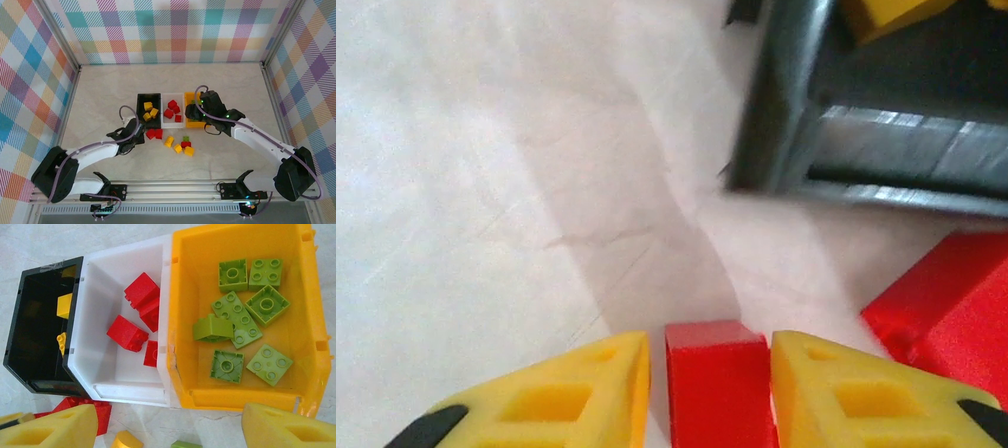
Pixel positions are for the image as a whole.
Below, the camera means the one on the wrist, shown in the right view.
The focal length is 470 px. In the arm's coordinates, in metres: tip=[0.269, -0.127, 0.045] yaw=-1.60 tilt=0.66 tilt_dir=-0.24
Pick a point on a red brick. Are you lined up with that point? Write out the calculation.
Red brick: at (716, 396)
Going straight down, the gripper lands at: (708, 353)
Offset right in the picture ≈ 0.002 m
Offset up in the picture ≈ -0.009 m
Picture right, in the arm's axes = (cos(yaw), sin(yaw)) = (cos(-1.60), sin(-1.60)) = (-0.029, -1.000)
Picture up, in the arm's axes = (-sin(yaw), cos(yaw)) = (1.000, -0.029)
Move = offset right * picture right + offset up * picture up = 0.002 * (-0.029, -1.000) + (-0.009) * (1.000, -0.029) = (-0.009, -0.002) m
Target = tip + move = (0.269, -0.127) + (-0.009, -0.002) = (0.260, -0.129) m
Length of the move = sqrt((-0.009)^2 + (-0.002)^2) = 0.009 m
Lined up (within 0.02 m)? 0.009 < 0.02, so yes
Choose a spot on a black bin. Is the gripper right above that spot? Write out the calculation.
Black bin: at (789, 73)
Going straight down, the gripper lands at: (708, 353)
Offset right in the picture ≈ 0.010 m
Offset up in the picture ≈ 0.049 m
Picture right, in the arm's axes = (cos(yaw), sin(yaw)) = (cos(-1.60), sin(-1.60)) = (-0.029, -1.000)
Picture up, in the arm's axes = (-sin(yaw), cos(yaw)) = (1.000, -0.029)
Move = offset right * picture right + offset up * picture up = 0.010 * (-0.029, -1.000) + 0.049 * (1.000, -0.029) = (0.049, -0.011) m
Target = tip + move = (0.269, -0.127) + (0.049, -0.011) = (0.318, -0.138) m
Length of the move = sqrt(0.049^2 + (-0.011)^2) = 0.050 m
Lined up (within 0.02 m)? 0.050 >= 0.02, so no
